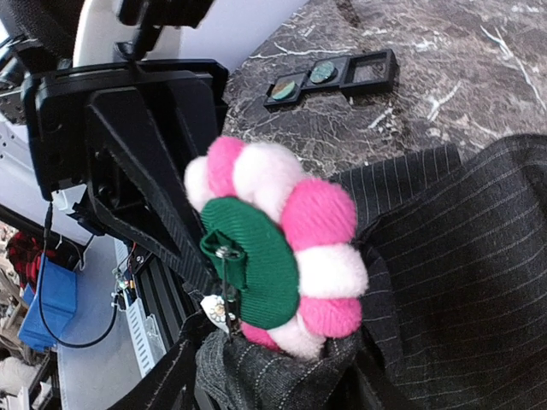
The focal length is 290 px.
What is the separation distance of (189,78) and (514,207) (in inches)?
6.87

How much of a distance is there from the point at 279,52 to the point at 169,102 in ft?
1.693

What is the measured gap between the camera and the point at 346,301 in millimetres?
66

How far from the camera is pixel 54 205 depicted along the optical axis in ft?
2.000

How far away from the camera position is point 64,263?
67.5 cm

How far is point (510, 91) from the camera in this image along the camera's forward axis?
0.726ft

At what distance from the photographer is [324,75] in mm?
392

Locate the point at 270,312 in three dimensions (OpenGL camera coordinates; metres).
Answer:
(0.001, -0.030, -0.079)

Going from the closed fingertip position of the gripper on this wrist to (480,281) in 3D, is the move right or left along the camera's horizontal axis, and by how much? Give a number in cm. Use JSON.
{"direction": "right", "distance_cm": 12.3}

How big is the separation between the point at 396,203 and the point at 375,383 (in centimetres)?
21.3

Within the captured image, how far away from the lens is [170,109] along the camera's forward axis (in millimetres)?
107

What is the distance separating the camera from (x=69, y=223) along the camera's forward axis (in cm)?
65.2

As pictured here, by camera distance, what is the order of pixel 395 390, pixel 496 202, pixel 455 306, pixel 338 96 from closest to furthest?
1. pixel 395 390
2. pixel 496 202
3. pixel 455 306
4. pixel 338 96

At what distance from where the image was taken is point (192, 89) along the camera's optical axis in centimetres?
11.1

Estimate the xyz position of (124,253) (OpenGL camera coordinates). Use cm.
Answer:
(-28.1, -9.5, -53.2)

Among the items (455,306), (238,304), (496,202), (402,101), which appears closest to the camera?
(238,304)

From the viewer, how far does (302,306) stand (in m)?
0.071

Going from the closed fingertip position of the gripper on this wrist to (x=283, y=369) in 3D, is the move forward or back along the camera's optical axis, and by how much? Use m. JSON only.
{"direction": "back", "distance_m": 0.024}

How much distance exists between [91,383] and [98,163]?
1.804ft

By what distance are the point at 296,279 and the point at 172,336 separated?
35.6cm

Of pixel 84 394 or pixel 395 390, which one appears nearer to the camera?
pixel 395 390

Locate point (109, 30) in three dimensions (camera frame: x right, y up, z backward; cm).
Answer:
(-6.6, 7.4, -9.7)

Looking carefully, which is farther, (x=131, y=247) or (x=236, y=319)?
(x=131, y=247)

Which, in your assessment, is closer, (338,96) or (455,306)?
(455,306)

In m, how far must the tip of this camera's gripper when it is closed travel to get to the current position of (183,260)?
0.044

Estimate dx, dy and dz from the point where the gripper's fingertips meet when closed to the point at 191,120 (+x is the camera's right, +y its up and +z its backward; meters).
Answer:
(-0.028, 0.084, -0.011)

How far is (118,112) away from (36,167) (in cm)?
4.9
